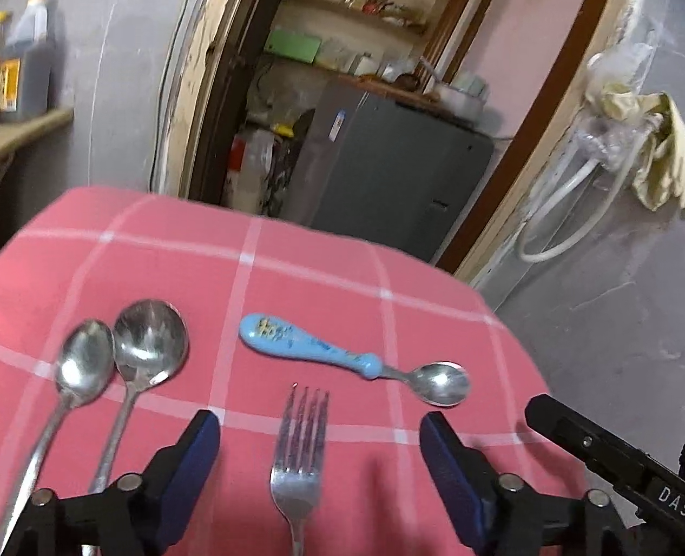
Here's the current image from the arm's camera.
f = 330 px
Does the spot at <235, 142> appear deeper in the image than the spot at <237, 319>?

Yes.

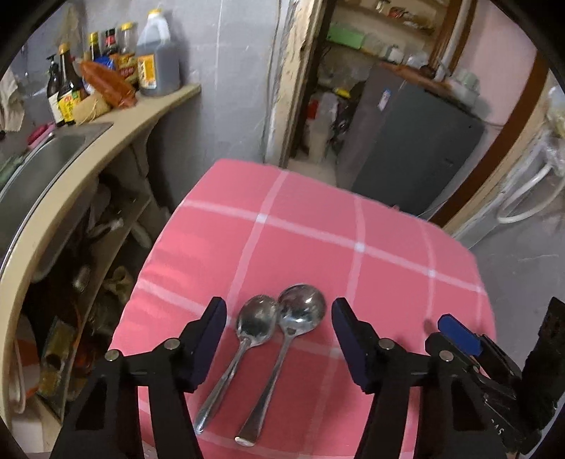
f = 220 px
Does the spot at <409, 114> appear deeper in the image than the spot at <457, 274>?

Yes.

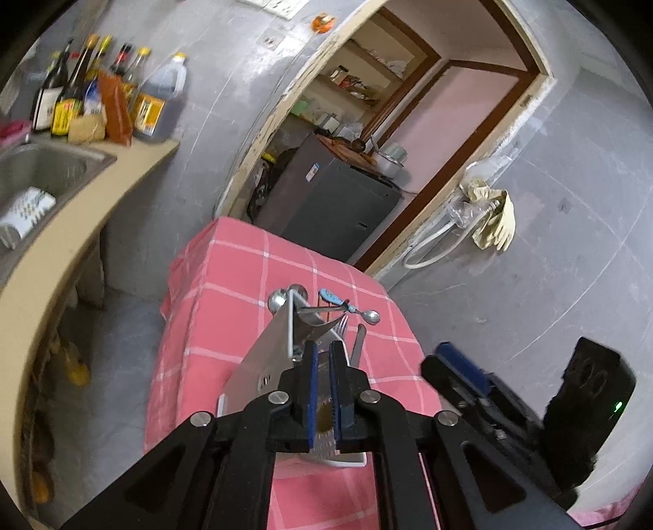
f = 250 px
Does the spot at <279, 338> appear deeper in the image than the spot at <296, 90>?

No.

